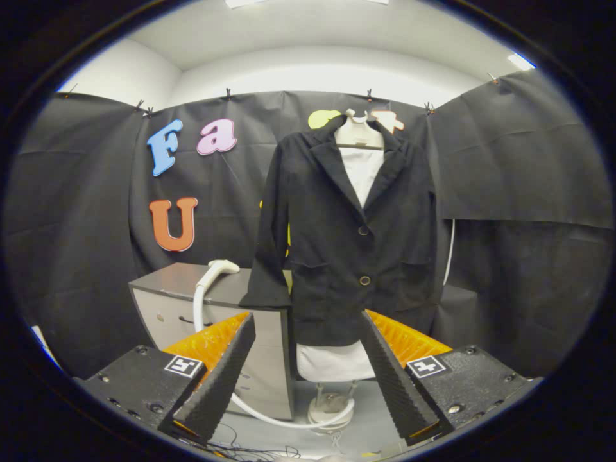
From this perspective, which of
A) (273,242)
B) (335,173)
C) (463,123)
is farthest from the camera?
(463,123)

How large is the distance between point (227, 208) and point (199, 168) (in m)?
0.29

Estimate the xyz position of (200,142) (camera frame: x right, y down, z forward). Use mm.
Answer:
(-551, -522, 857)

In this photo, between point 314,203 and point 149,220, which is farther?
point 149,220

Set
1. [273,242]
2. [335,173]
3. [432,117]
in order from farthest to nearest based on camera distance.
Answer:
[432,117], [273,242], [335,173]

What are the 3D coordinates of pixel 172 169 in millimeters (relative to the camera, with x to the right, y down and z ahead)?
(-704, -372, 859)

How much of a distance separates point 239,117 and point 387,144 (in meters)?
0.80

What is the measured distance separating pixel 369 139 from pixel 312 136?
148 millimetres

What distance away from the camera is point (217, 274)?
23.45 inches

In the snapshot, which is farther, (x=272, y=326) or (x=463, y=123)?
(x=463, y=123)

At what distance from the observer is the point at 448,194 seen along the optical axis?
868mm

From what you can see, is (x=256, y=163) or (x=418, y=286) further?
(x=256, y=163)

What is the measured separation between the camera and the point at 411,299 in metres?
0.45

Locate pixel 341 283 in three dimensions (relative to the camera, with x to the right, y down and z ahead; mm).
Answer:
(71, 130, 427)

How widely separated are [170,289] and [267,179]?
446 mm

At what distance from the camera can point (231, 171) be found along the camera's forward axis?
893 mm

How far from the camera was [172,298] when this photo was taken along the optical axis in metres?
0.44

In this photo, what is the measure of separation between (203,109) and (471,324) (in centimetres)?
186.6

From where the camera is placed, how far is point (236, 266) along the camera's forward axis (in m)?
0.71

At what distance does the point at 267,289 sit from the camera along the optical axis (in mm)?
481

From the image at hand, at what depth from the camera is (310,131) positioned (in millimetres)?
487

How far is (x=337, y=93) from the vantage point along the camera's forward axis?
0.87 meters

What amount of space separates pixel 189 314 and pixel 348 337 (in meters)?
0.42
